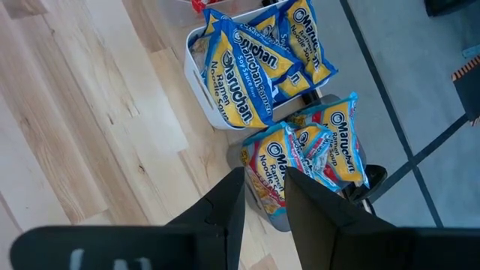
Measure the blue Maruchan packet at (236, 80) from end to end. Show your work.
Actual span ≈ 12.1 cm
Endpoints: (212, 33), (261, 127)
Span in pixels = sqrt((261 - 212)^2 + (127 - 33)^2) = 106 px
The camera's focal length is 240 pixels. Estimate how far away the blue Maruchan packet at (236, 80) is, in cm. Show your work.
Distance = focal length * actual span / span in pixels = 240 * 12.1 / 106 = 27.4 cm
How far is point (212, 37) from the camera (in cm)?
27.5
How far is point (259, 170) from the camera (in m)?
0.325
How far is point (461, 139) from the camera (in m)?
2.020
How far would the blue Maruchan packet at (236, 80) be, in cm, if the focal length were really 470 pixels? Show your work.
Distance = focal length * actual span / span in pixels = 470 * 12.1 / 106 = 53.7 cm
